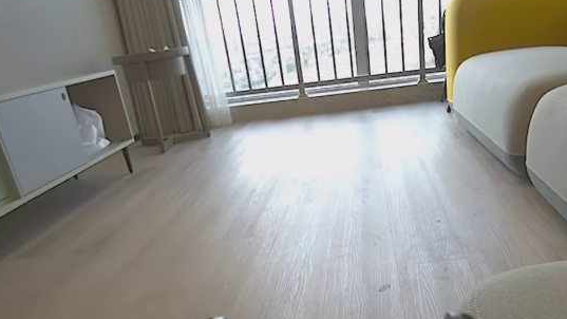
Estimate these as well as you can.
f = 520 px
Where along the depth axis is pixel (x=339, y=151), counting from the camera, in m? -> 2.48 metres
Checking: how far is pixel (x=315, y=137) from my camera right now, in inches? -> 112 inches
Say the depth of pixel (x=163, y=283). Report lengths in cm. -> 140 centimetres
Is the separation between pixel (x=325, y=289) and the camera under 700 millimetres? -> No
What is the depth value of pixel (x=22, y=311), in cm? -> 139 centimetres
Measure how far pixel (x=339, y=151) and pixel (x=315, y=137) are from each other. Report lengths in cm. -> 38 centimetres
